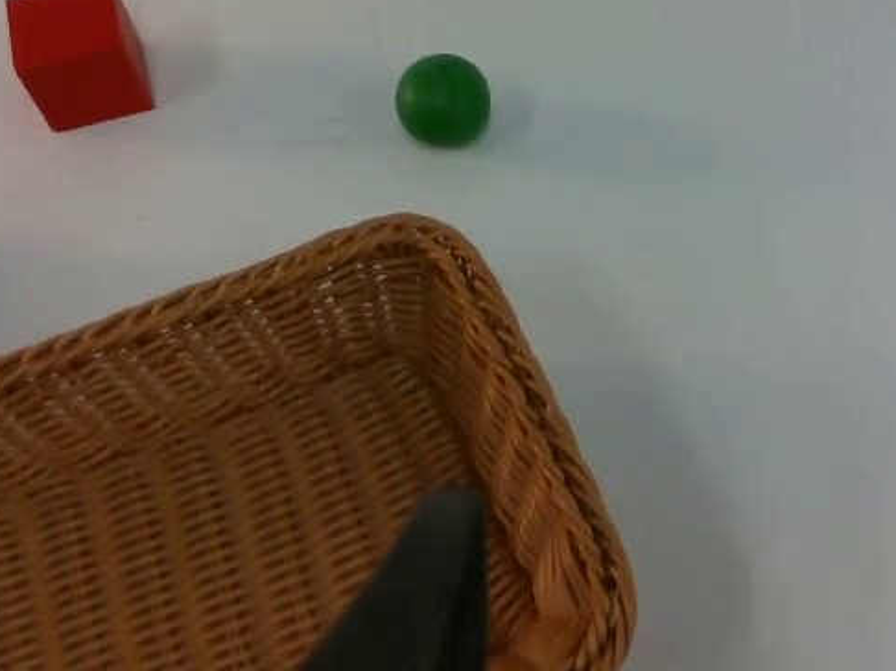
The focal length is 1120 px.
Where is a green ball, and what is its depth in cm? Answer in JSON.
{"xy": [445, 96], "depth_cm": 51.8}
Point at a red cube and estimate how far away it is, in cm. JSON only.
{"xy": [80, 50], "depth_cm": 51.8}
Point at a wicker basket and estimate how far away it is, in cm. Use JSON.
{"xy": [500, 321], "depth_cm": 41.7}
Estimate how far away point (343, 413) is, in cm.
45.5
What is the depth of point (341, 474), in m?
0.44
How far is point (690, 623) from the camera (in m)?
0.42
